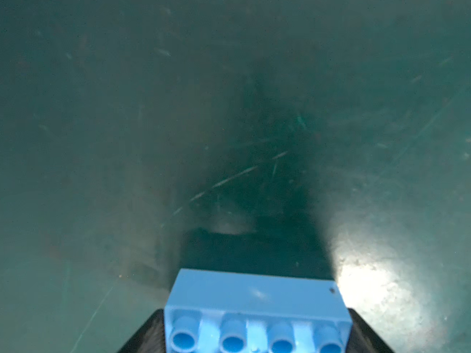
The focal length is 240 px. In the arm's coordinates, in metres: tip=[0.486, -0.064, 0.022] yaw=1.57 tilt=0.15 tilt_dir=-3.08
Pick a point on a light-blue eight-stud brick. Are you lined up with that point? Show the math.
Light-blue eight-stud brick: pixel (256, 339)
Going straight down, the gripper lands at: (254, 328)
Error right in the image ≈ 0.001 m
Error up in the image ≈ 0.010 m (measured in the arm's xy plane; from this camera angle, the point appears below the landing spot)
Image right, in the arm's axes = (cos(yaw), sin(yaw)) = (cos(1.57), sin(1.57)) = (0.001, 1.000)
Image up, in the arm's axes = (-sin(yaw), cos(yaw)) = (-1.000, 0.001)
Move = error right × image right + error up × image up = 0.001 × (0.001, 1.000) + 0.010 × (-1.000, 0.001) = (-0.010, 0.001) m
Target = tip + move = (0.486, -0.064) + (-0.010, 0.001) = (0.476, -0.063) m
Length of the move = √((-0.010)² + 0.001²) = 0.010 m
Lined up (within 0.02 m)? 0.010 < 0.02, so yes
